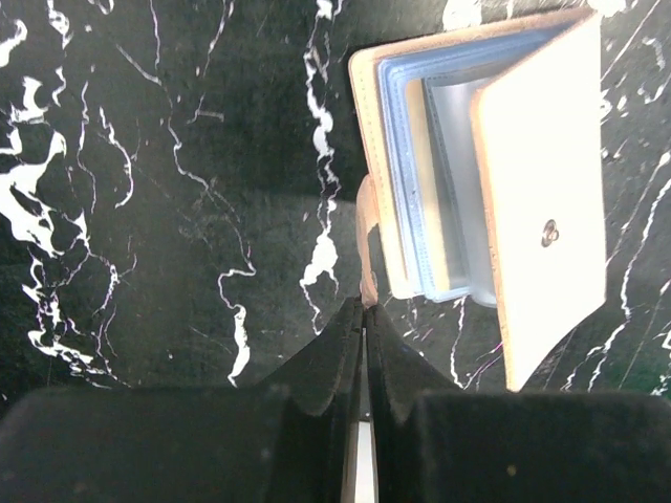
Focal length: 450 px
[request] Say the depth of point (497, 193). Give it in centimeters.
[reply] 12.6 cm.
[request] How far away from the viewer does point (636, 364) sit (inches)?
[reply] 8.7 in.
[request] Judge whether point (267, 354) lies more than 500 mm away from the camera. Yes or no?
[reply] No.
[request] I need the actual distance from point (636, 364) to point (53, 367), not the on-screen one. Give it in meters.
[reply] 0.303 m.
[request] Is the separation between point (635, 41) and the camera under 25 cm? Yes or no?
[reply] Yes.
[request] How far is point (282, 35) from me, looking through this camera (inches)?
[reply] 6.0 in.
